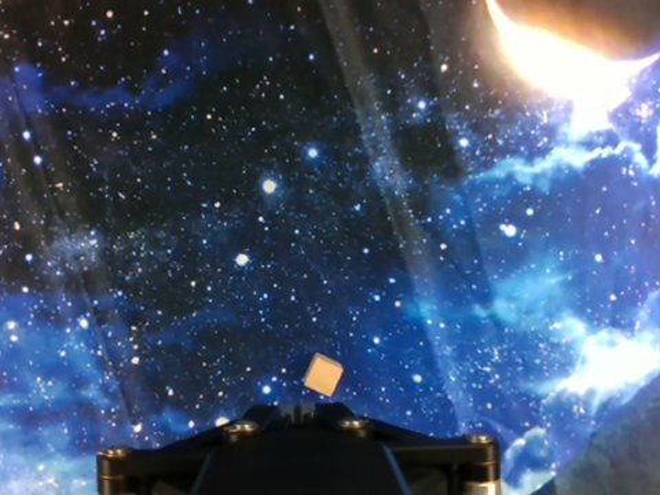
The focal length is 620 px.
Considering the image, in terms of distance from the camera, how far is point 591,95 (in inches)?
16.96

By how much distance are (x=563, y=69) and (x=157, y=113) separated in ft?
0.901

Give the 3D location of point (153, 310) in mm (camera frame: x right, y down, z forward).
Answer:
(-120, 42, 416)

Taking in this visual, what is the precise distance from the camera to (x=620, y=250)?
435mm

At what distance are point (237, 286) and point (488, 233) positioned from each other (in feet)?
0.575

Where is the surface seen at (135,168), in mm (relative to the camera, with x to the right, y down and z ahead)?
(-131, -53, 414)

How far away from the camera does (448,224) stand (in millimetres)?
427

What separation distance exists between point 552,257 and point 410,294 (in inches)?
3.93

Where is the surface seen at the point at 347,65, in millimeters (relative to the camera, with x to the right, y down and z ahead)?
(11, -122, 421)

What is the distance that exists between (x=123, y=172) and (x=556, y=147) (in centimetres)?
29.4

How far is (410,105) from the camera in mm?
424

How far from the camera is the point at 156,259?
0.415 metres

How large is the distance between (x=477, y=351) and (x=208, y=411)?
188 mm

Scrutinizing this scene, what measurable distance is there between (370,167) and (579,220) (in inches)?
5.80

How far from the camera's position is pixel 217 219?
1.372 feet

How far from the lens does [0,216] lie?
1.347ft

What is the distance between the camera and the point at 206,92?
41.6cm

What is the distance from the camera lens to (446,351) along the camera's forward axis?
0.427 m
